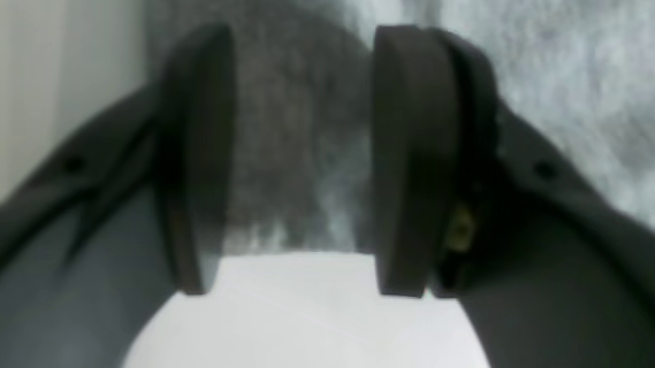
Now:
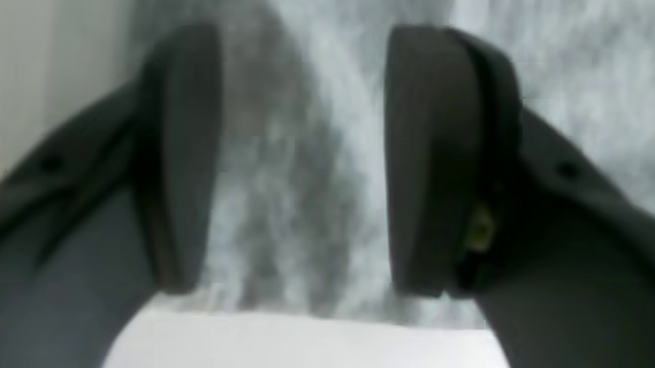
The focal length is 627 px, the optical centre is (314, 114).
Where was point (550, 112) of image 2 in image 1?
[569, 55]
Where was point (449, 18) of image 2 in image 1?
out of view
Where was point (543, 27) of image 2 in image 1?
out of view
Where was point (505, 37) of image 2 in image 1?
out of view
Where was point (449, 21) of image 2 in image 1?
out of view
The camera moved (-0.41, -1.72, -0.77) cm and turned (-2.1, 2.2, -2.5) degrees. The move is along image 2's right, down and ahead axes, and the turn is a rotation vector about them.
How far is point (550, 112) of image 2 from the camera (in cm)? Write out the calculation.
Match in image 1: (569, 55)
Lens distortion: small
Without the rotation = (569, 55) rotated by (2.1, -2.2, 2.5) degrees = (545, 43)
Disparity in y = 43 - 112 = -69 px
Pixels from centre = 43 - 114 = -71 px
Depth = (focal length × move down - pixels from centre × move ahead) / disparity = (627 × (-1.72) - (-71) × (-0.77)) / (-69) = (-1078.44 - 54.67) / (-69) = -1133.11 / (-69) = 16.4 cm
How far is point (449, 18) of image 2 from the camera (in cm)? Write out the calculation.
Match in image 1: out of view, so can't triangulate
Estimated depth ≈ 15.5 cm
